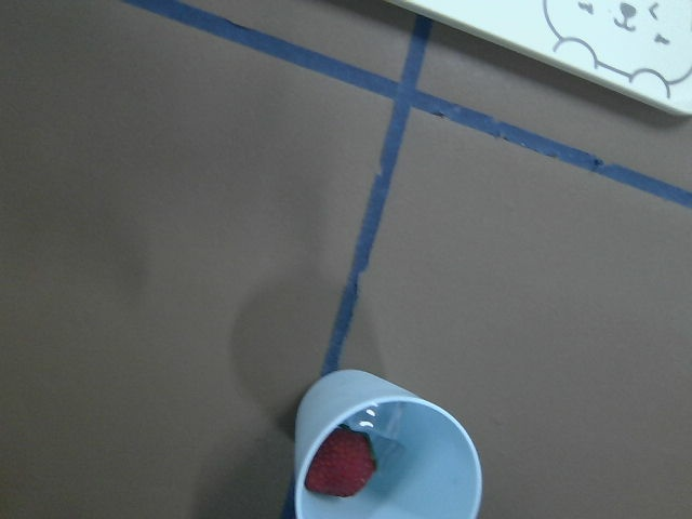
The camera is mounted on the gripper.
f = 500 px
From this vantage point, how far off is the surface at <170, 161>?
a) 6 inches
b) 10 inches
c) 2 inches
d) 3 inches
b
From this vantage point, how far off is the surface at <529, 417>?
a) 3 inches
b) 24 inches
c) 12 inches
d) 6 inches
c
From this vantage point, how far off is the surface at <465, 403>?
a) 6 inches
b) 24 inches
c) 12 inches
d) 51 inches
c
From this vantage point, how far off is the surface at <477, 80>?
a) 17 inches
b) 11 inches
b
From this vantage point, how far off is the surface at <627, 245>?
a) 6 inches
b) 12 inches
b
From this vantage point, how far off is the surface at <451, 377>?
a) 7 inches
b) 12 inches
b
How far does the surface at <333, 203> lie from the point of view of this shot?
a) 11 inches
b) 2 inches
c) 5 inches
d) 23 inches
a
